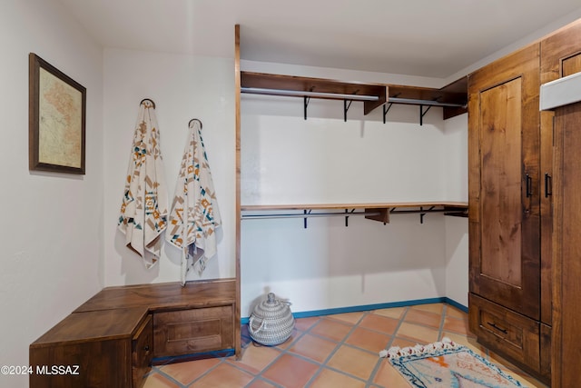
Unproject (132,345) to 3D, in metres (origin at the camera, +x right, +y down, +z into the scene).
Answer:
(-0.91, 0.87, 1.51)

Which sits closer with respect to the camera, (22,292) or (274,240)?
(22,292)

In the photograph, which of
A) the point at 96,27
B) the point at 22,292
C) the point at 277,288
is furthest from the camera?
the point at 277,288

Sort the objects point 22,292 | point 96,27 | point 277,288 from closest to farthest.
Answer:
1. point 22,292
2. point 96,27
3. point 277,288

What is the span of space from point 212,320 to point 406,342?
151cm

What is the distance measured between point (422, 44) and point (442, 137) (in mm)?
1049

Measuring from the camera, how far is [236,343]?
74.4 inches

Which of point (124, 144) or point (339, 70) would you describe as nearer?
point (124, 144)

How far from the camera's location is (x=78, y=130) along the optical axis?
1.77 m

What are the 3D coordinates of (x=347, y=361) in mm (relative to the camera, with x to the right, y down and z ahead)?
(403, 1188, 1874)

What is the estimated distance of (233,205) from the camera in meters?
2.35

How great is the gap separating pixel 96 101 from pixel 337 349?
104 inches

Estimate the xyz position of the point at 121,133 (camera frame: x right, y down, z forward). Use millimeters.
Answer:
(-1392, -500, 2166)

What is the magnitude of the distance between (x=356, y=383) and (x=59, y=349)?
1.69 metres

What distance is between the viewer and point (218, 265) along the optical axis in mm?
2330

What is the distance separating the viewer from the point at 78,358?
143 centimetres

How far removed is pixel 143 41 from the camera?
2.06 meters

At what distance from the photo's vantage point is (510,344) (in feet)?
5.83

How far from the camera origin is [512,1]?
1665mm

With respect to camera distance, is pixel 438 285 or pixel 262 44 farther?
pixel 438 285

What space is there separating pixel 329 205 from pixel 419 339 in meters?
1.29

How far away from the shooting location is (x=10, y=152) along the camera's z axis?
123cm

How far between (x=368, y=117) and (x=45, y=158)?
2.48m
